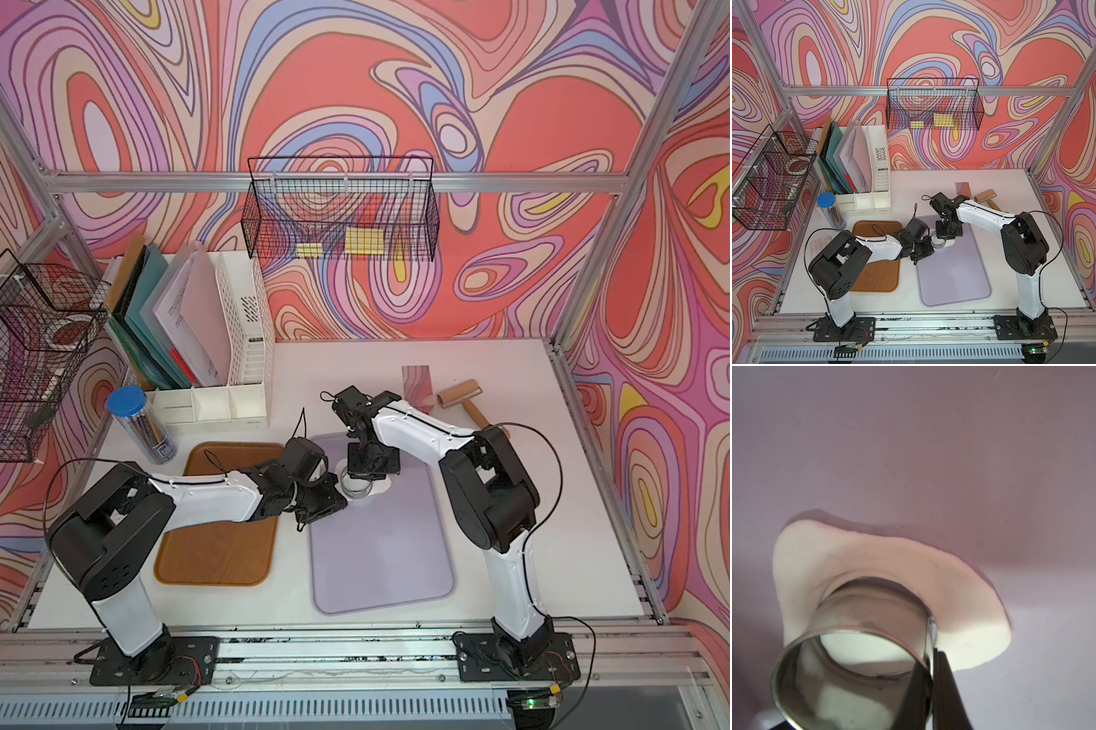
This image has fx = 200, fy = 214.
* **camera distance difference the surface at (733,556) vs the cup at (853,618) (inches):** 1.0
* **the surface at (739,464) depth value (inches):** 3.8
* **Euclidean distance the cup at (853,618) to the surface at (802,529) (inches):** 1.9
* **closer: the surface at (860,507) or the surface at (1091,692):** surface at (860,507)
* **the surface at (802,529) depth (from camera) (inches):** 4.1
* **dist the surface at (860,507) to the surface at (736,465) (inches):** 2.2
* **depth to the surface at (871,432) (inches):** 3.4
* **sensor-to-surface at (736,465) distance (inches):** 3.9
